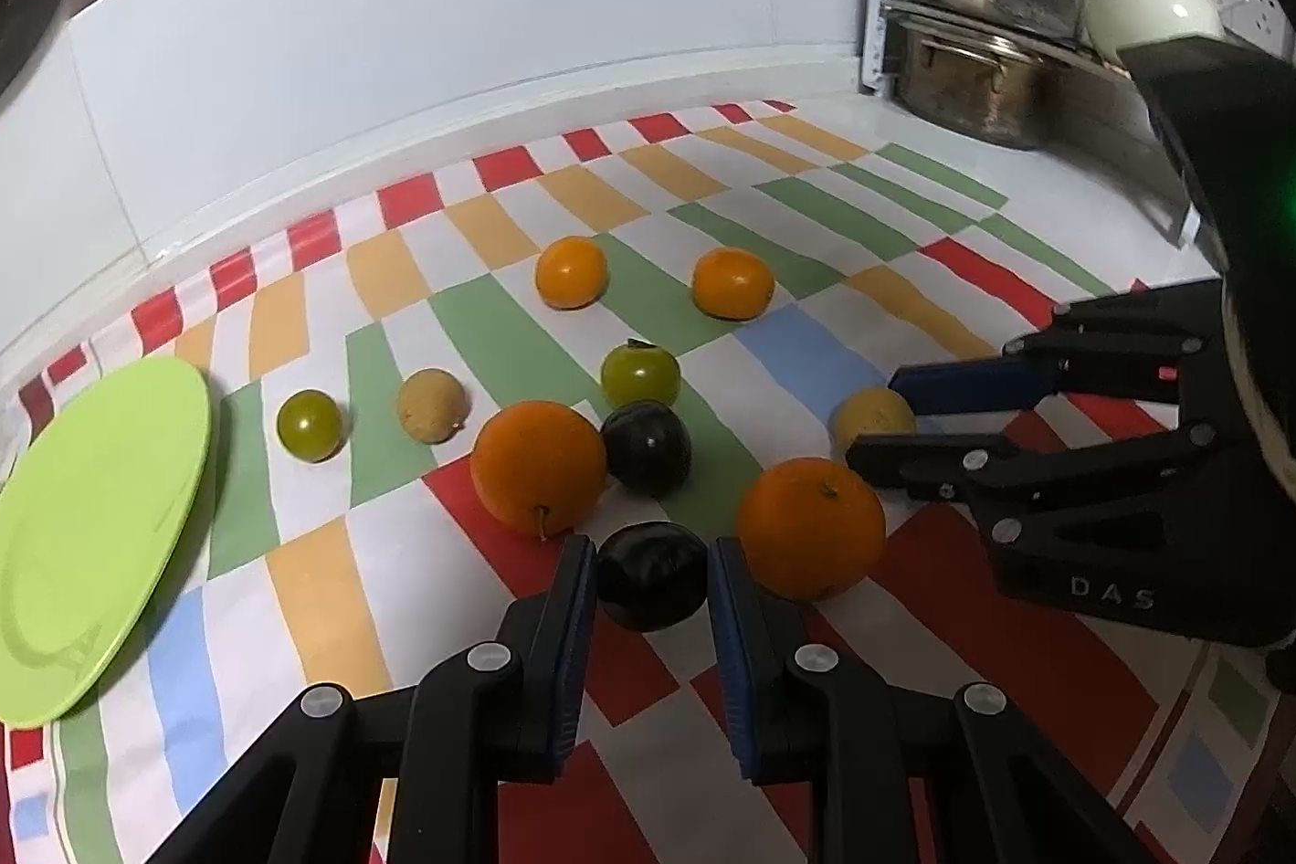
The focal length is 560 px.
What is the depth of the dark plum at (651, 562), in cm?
13.1
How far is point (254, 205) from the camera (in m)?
0.303
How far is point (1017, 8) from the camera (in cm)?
34.3
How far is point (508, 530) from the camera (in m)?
0.173
